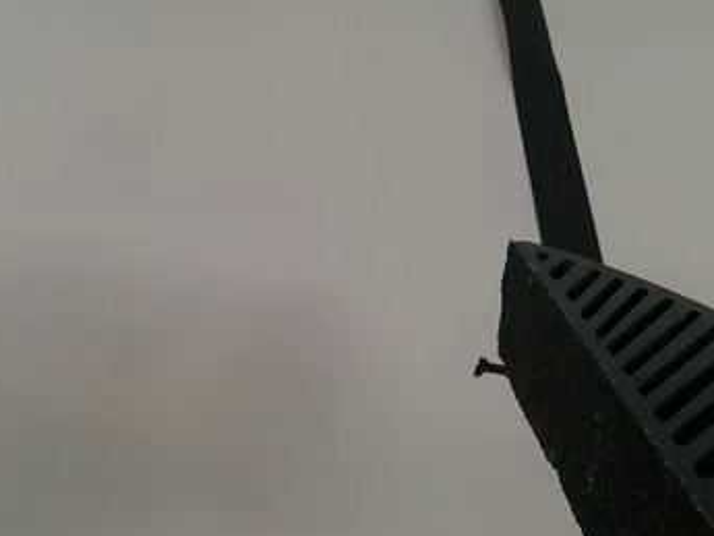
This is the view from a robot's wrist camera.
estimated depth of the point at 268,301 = 12.8 inches
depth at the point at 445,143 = 15.2 inches
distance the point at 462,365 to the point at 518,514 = 2.3 inches
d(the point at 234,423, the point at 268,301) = 2.2 inches
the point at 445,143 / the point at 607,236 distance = 3.3 inches
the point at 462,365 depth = 12.4 inches
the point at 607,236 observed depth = 14.1 inches
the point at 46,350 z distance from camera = 11.9 inches
